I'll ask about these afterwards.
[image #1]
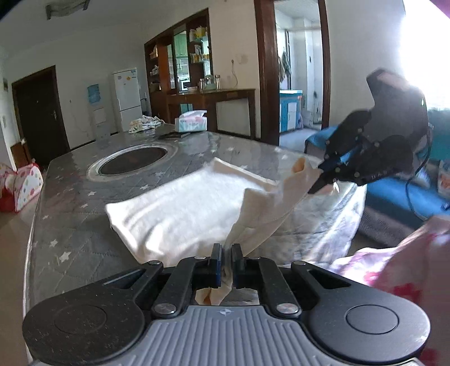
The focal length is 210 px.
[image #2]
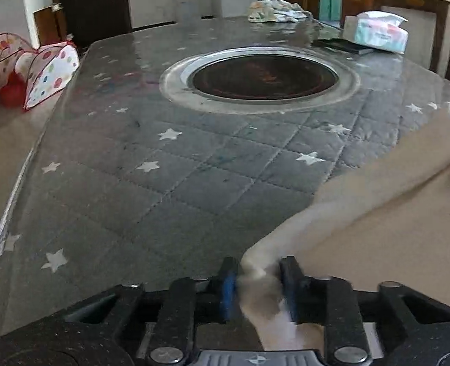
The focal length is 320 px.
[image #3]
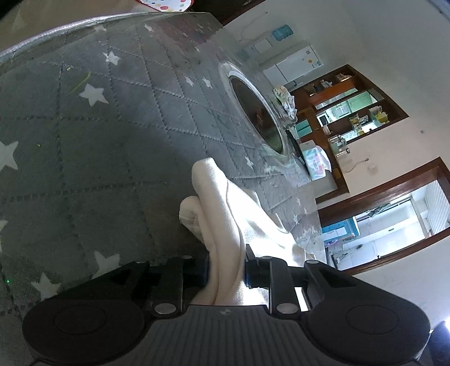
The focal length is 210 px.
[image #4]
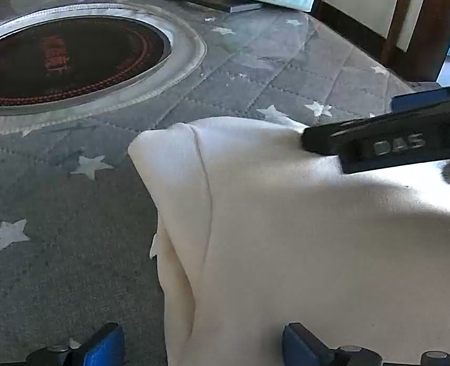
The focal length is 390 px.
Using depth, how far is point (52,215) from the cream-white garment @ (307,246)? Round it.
5 inches
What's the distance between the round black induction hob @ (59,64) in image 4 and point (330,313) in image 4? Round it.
13 inches
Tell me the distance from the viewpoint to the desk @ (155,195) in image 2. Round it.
10 inches
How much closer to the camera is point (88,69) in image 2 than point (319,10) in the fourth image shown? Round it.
76 inches
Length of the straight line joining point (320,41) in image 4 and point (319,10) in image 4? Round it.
95 inches
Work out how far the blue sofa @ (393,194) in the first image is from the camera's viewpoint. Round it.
35 inches
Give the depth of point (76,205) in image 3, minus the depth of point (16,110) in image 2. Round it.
-91 inches
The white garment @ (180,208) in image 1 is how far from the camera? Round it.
14 inches
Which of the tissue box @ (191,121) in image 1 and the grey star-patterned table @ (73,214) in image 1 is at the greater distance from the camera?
the tissue box
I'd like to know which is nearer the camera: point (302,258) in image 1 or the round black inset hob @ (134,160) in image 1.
point (302,258) in image 1
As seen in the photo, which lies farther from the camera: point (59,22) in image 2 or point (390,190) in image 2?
point (59,22) in image 2
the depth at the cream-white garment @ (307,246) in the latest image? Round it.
7 inches
